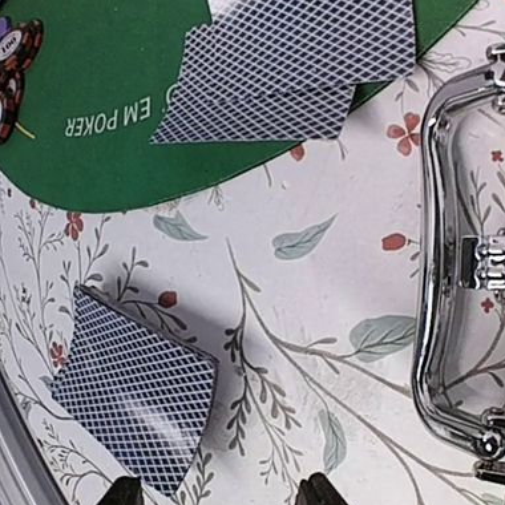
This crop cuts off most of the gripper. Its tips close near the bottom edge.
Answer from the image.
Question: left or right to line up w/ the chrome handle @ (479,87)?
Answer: right

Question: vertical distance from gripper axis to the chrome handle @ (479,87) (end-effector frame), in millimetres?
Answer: 87 up

